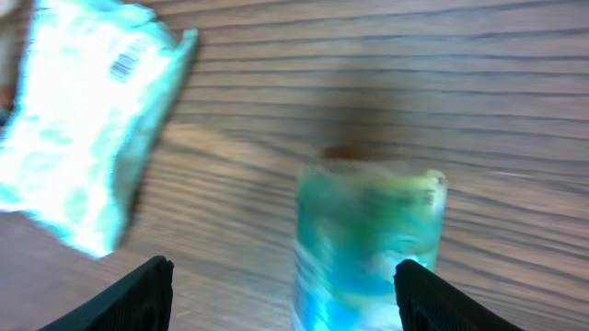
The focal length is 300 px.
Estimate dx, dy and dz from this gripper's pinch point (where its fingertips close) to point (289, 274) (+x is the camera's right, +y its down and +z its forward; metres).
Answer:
(-0.001, 0.022, 0.059)

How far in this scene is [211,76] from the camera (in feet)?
0.48

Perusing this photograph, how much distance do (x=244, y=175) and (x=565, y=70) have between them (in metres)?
0.14

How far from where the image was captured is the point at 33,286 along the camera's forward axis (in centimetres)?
20.4

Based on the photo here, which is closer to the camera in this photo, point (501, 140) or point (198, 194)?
point (501, 140)

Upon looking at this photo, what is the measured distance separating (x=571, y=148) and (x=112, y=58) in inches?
7.60

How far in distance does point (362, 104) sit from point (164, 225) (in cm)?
12.6

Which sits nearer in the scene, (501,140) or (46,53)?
(501,140)

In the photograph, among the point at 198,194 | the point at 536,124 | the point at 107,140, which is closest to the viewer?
the point at 536,124

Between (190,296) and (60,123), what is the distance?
0.12 m

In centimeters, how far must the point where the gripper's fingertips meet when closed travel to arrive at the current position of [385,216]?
3.9

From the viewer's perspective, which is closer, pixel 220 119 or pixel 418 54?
pixel 418 54

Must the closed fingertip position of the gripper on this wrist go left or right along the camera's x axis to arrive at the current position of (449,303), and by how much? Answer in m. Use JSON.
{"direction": "right", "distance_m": 0.035}

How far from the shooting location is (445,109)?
0.12 metres

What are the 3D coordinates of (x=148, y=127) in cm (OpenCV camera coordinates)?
(-7.0, -1.8, 14.5)

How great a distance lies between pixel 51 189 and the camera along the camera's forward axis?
5.90 inches

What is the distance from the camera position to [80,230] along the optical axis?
14.9 centimetres

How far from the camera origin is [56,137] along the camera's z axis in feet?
0.50

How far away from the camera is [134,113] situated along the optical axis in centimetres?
13.3

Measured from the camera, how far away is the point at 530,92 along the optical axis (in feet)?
0.38

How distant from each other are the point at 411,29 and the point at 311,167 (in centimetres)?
7.3

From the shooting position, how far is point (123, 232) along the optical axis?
0.18 meters

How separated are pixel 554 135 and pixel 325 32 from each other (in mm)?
101

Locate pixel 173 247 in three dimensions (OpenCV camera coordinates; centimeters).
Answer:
(-6.7, 4.8, 16.9)

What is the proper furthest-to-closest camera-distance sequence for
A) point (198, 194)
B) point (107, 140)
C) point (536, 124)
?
point (198, 194), point (107, 140), point (536, 124)

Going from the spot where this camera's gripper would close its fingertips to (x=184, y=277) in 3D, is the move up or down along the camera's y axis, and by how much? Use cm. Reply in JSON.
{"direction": "down", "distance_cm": 3.0}

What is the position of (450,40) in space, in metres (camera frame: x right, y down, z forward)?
(0.064, -0.050, 0.120)
